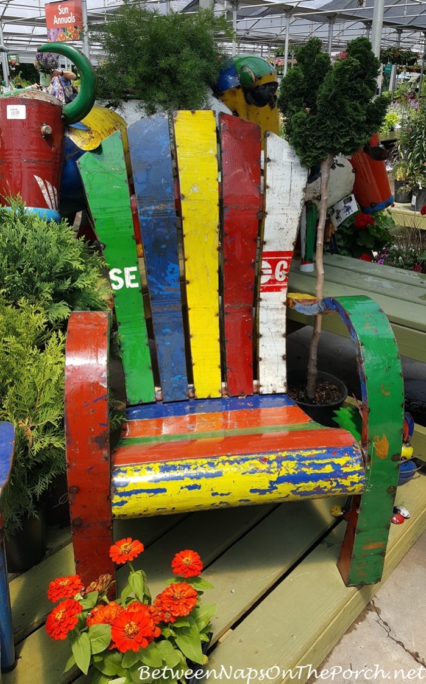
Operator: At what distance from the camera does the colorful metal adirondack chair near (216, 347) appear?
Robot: 199.0 centimetres
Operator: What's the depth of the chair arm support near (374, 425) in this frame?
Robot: 153.9 centimetres
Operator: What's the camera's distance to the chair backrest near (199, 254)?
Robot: 193.5 centimetres
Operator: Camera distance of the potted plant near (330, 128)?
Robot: 192.9 centimetres
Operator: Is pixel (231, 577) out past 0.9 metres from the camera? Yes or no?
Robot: yes
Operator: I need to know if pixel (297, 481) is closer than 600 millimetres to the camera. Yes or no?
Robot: no
